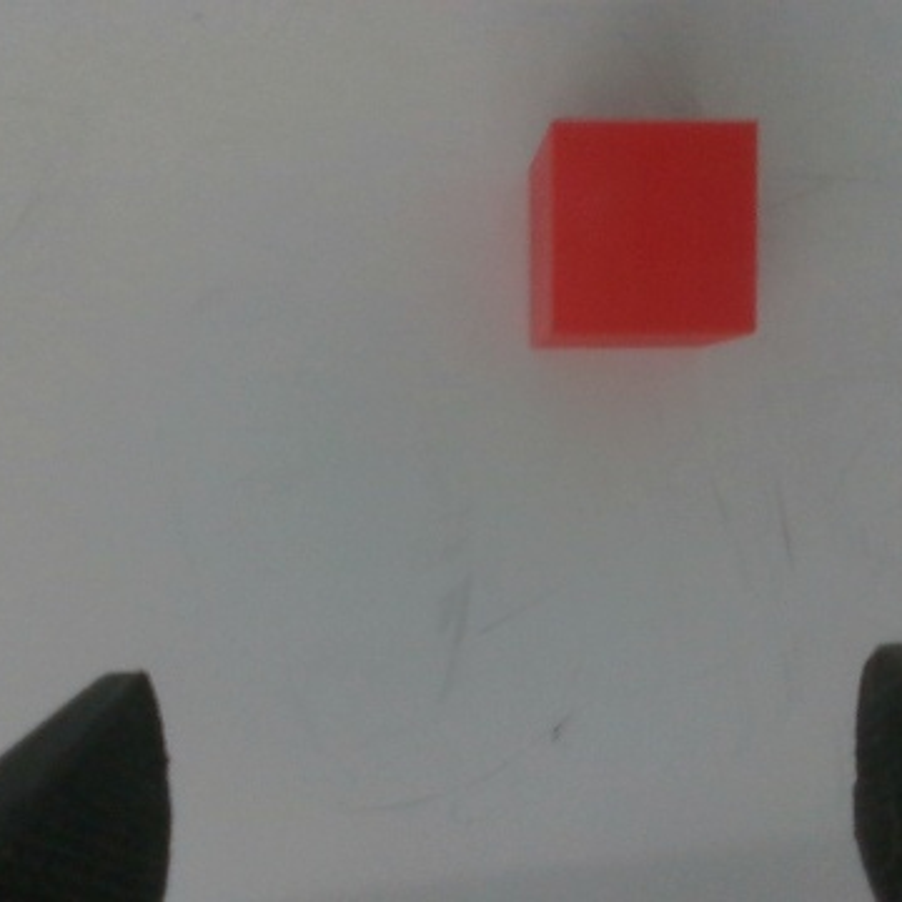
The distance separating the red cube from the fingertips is 0.167m.
